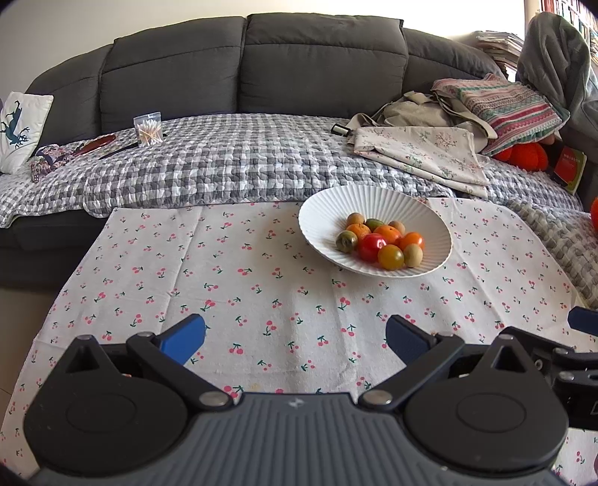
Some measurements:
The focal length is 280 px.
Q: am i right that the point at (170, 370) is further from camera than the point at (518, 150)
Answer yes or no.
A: no
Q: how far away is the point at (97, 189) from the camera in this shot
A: 43.9 cm
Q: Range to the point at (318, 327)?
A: 27.8 cm
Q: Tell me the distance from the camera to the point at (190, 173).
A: 45.9 cm
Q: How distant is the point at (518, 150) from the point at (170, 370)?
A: 92.4 cm
